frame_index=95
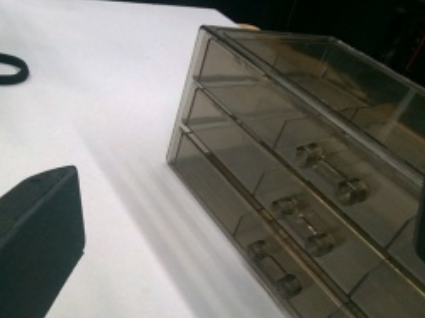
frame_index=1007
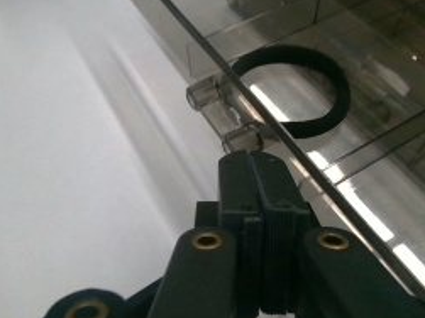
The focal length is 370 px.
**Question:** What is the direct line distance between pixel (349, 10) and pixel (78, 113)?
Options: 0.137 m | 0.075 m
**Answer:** 0.137 m

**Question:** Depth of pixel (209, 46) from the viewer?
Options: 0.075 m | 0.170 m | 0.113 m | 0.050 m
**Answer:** 0.113 m

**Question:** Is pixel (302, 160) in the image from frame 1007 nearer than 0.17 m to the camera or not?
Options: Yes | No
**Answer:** Yes

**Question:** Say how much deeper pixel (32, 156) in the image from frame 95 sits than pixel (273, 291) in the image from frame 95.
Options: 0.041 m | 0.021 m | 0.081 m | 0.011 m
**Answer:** 0.041 m

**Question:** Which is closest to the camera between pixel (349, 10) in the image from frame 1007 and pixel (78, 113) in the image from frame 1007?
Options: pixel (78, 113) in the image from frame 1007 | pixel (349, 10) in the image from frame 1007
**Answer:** pixel (349, 10) in the image from frame 1007

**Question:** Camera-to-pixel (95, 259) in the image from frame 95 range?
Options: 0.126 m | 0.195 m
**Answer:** 0.195 m

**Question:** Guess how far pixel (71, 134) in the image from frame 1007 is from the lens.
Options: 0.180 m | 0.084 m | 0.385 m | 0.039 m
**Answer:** 0.180 m

